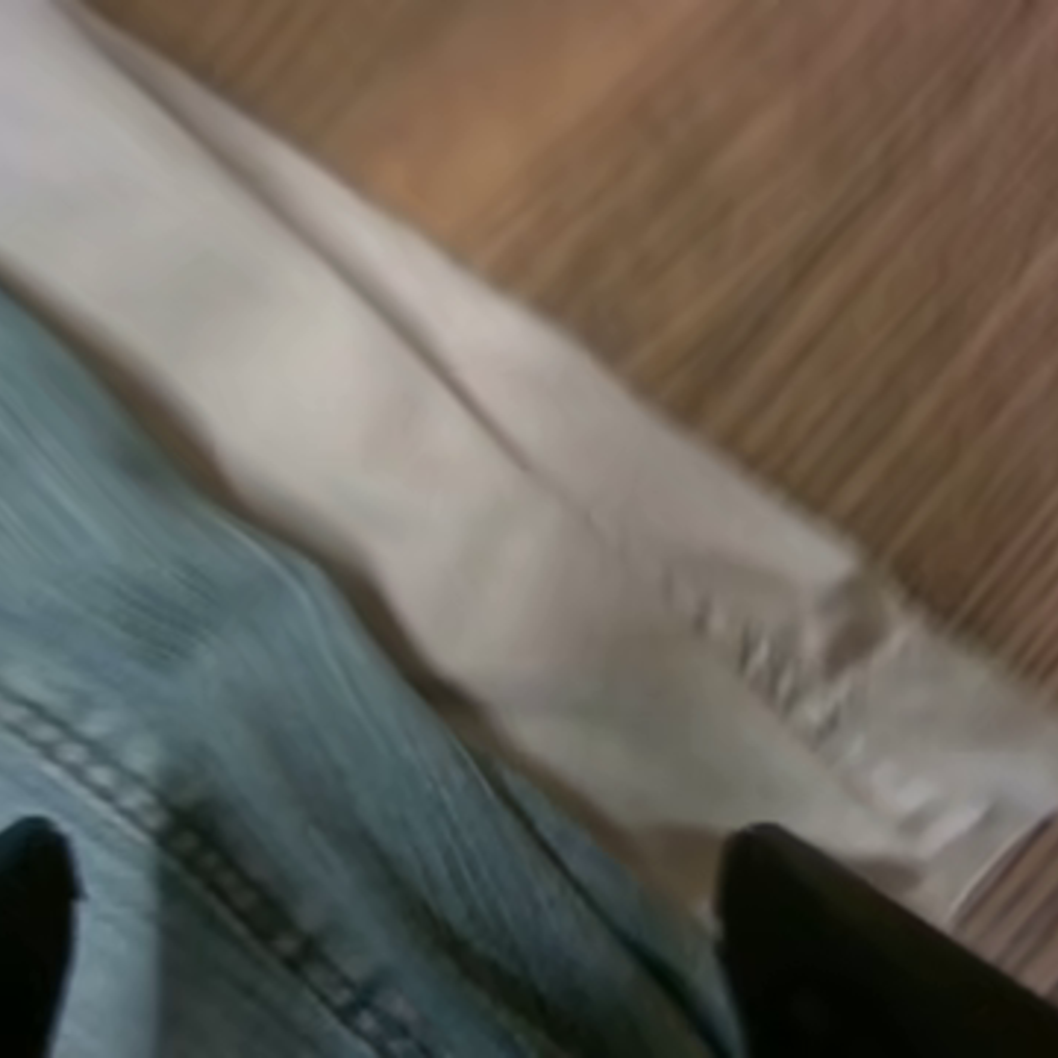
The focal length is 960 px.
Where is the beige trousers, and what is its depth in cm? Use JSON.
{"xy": [433, 442], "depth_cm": 13.3}
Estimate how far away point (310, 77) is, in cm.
15.4
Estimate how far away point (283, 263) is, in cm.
13.4
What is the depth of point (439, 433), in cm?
13.3
